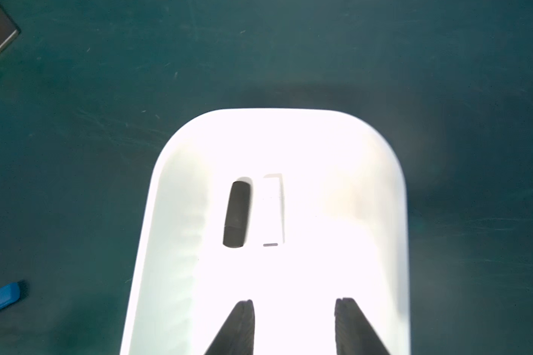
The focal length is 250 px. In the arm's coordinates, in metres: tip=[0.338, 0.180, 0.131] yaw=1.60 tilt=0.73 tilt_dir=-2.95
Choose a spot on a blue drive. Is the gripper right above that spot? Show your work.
Blue drive: at (3, 296)
Spot straight below the gripper: (309, 282)
Gap right in the picture ≈ -0.284 m
Gap up in the picture ≈ -0.018 m
Picture right, in the arm's axes = (cos(yaw), sin(yaw)) = (cos(1.60), sin(1.60)) = (-0.029, 1.000)
Picture up, in the arm's axes = (-sin(yaw), cos(yaw)) = (-1.000, -0.029)
Move = gap right · picture right + gap up · picture up = -0.284 · (-0.029, 1.000) + (-0.018) · (-1.000, -0.029) = (0.026, -0.283) m
Goal = tip + move = (0.338, 0.180) + (0.026, -0.283) = (0.364, -0.103) m
Distance to move = √(0.026² + (-0.283)²) = 0.284 m
Lined up (within 0.02 m)? 0.284 ≥ 0.02, so no
